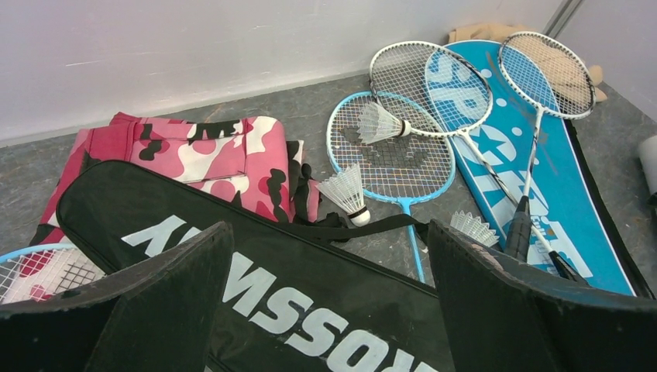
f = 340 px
Query: Splitting the photo into two halves along a vertical line through the gripper, is the white feather shuttlecock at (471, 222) found in the right or left part?
Result: Right.
Query: Would a gripper starting at the left edge of the image have more or less risk of hitting the black racket handle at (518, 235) than one at the right edge?
Result: Less.
